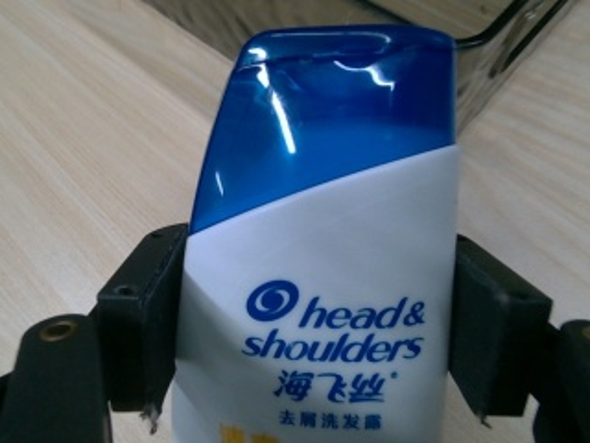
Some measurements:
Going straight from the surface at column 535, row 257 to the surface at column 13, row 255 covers 23 centimeters.
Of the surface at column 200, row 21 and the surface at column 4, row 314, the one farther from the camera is the surface at column 200, row 21.
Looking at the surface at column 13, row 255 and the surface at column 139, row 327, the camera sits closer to the surface at column 139, row 327.
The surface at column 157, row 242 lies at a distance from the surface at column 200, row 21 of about 16 centimeters.
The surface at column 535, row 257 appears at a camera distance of 16 centimeters.
